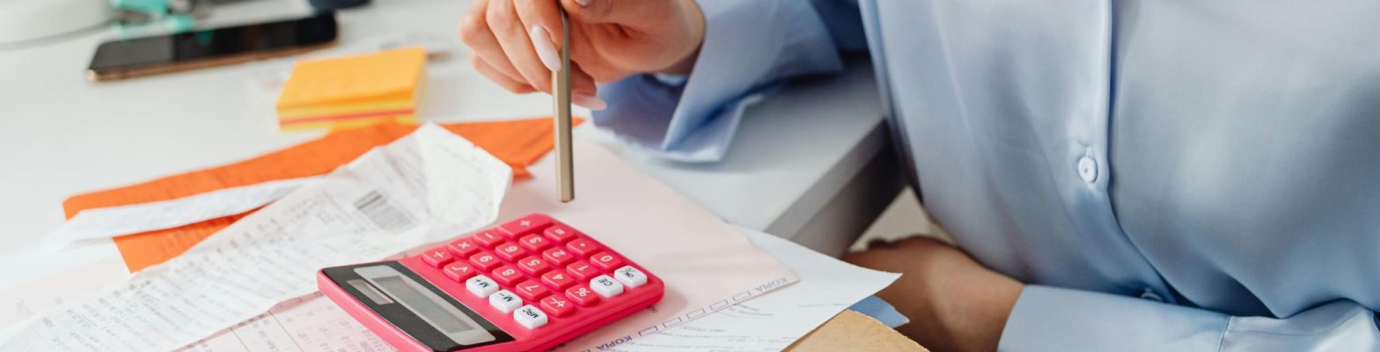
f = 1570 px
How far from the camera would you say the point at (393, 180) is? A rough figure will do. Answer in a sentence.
Relative to the camera, the point at (393, 180) sits at a depth of 696 mm.
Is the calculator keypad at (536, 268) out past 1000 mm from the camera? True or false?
False.
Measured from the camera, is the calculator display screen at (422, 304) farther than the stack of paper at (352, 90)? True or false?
False.
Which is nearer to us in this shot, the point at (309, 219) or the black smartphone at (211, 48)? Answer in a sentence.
The point at (309, 219) and the black smartphone at (211, 48) differ in depth, and the closer of them is the point at (309, 219).
